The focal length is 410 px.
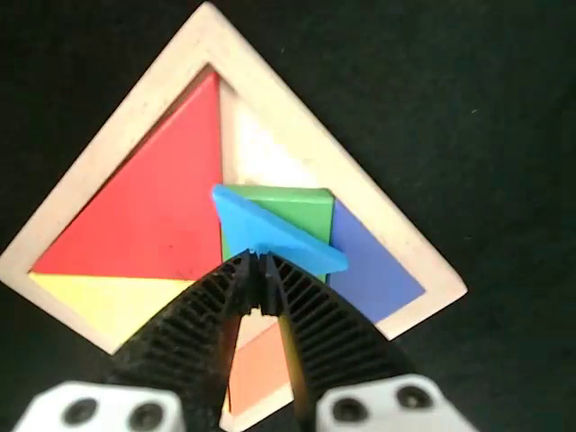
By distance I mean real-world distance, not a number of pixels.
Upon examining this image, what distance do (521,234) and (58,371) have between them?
7.48 inches

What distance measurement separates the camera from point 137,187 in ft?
0.42

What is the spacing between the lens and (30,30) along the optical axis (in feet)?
0.37

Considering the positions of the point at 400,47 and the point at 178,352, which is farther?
the point at 400,47

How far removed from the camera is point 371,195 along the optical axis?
0.13m

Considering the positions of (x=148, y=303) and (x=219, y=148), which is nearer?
(x=219, y=148)

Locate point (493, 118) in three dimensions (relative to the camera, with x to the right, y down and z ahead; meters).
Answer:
(0.063, -0.027, 0.124)

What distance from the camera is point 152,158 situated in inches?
4.91

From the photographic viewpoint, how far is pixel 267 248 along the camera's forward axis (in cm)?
13.3

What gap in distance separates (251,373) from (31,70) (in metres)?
0.13

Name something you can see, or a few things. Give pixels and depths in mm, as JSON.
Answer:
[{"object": "light-blue triangle", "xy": [270, 229], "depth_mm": 128}, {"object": "wooden tray", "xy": [297, 117], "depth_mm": 121}]

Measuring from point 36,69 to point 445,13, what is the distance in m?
0.12

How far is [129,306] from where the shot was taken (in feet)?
0.49

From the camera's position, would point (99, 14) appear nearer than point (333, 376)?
No

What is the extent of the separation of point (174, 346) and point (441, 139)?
0.10m

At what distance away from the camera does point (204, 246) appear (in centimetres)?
13.9

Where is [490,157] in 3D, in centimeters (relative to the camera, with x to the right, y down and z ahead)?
(6.5, -1.7, 12.9)

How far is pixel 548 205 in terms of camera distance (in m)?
0.14
